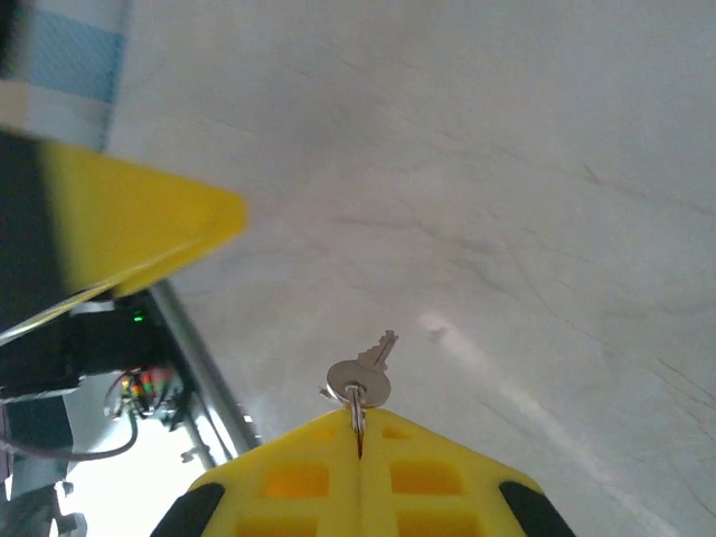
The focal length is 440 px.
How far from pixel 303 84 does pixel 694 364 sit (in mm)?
238

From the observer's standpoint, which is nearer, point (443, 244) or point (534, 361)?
point (534, 361)

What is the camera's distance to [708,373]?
13.3cm

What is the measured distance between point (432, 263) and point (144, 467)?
1.439 feet

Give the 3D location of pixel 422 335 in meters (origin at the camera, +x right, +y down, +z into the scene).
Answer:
(0.033, 0.031, 0.209)

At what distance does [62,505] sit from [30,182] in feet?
2.870

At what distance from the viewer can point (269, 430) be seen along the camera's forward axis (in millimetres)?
303

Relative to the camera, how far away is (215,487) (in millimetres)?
63

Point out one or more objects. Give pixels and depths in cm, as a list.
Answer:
- key [361,378]: 9.9 cm

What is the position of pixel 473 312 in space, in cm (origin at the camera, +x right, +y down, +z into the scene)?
(5.2, 1.8, 19.0)

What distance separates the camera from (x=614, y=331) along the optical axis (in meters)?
0.151

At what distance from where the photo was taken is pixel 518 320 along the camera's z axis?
6.90 inches

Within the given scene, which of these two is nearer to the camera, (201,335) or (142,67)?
(201,335)

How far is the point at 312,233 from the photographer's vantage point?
0.870ft

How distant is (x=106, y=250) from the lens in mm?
103

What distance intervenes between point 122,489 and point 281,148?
485 millimetres

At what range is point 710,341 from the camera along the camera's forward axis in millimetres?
133

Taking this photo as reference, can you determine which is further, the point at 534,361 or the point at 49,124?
the point at 49,124
